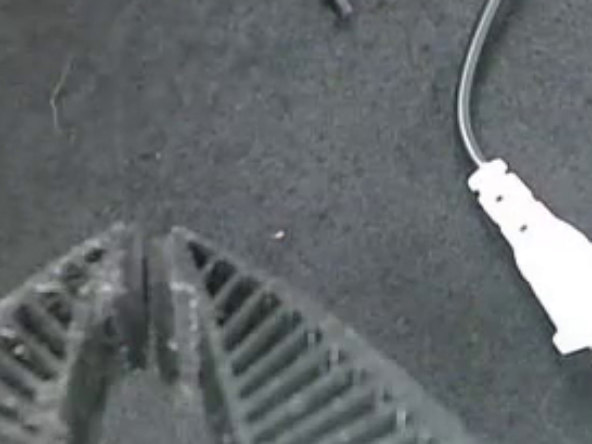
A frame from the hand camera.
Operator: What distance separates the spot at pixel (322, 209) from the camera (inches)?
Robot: 7.7
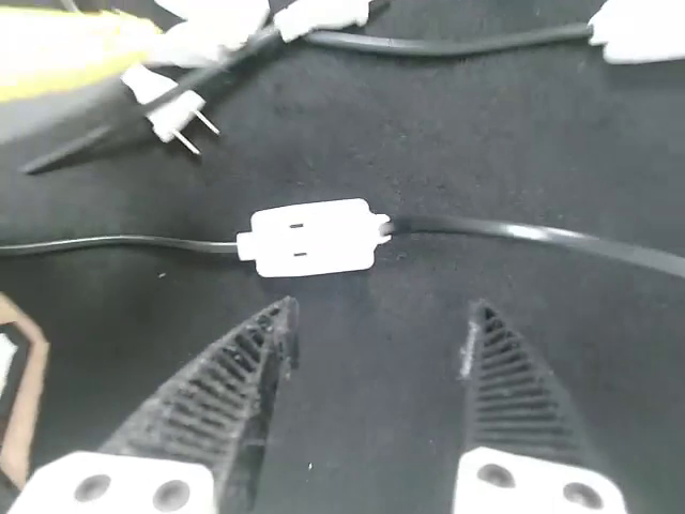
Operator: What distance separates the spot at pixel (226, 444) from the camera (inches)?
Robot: 3.3
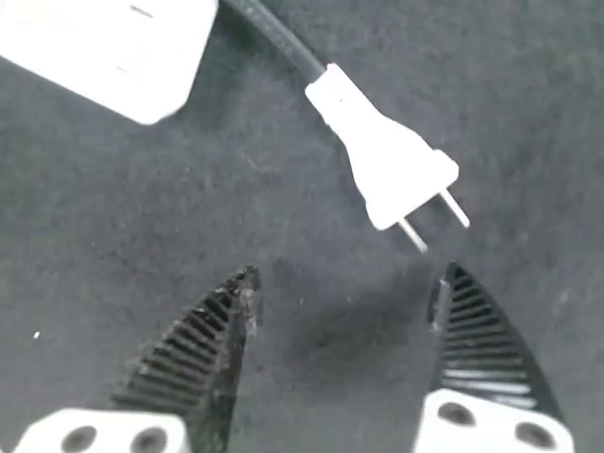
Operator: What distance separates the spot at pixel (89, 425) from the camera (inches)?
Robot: 2.9
